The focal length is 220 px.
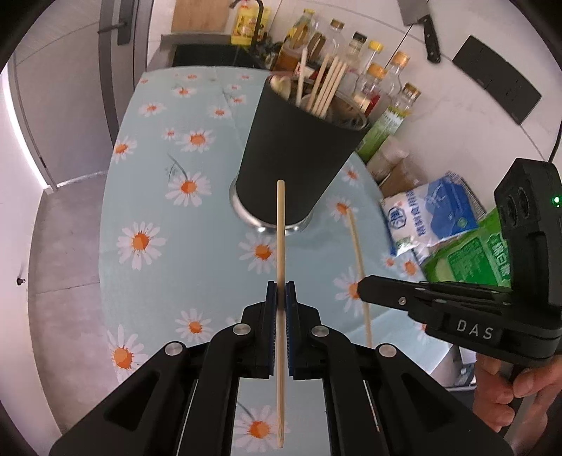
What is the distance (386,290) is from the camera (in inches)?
5.15

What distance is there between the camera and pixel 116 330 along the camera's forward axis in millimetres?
158

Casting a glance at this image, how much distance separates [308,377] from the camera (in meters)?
0.07

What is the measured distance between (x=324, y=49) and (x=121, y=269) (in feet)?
2.05

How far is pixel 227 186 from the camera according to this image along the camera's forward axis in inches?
11.33

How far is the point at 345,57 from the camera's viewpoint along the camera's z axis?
37.0 centimetres

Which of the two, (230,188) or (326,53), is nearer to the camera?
(230,188)

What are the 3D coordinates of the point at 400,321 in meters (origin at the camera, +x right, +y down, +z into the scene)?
(0.174, 0.129, 0.269)

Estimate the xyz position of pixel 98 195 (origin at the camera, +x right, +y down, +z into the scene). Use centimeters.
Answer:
(-122.2, -25.8, 104.0)

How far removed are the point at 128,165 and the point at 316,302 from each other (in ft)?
1.07

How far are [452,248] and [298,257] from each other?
277mm

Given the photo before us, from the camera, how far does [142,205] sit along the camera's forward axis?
23.4 centimetres

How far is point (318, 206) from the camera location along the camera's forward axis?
1.057 ft

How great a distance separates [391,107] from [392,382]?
44.0 centimetres

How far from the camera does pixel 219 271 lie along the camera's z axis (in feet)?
0.75

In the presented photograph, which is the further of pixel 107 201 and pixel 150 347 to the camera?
pixel 107 201

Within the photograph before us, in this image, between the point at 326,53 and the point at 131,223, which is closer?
the point at 131,223
